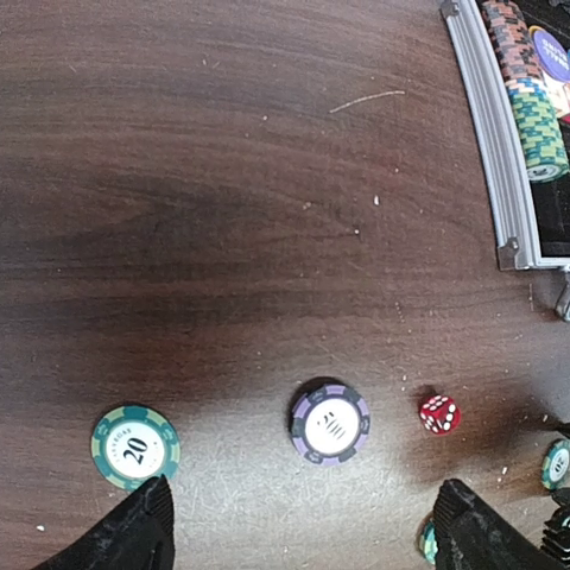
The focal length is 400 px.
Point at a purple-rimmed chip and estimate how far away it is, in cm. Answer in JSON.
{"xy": [330, 416], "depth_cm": 18.1}
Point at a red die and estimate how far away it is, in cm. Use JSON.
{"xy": [441, 416], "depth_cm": 19.2}
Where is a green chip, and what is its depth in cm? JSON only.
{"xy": [135, 442], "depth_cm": 15.6}
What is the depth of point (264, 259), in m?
0.182
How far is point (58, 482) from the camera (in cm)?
14.5
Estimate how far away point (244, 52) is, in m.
0.185
